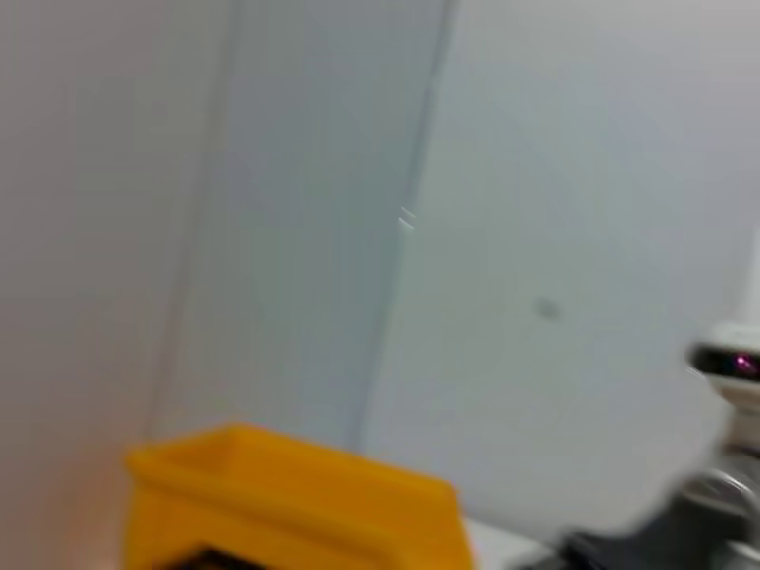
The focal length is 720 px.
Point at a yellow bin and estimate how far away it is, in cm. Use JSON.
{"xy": [298, 512], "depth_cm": 41.6}
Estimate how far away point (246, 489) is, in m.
0.432
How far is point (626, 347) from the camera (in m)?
0.820
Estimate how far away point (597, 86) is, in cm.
84.8
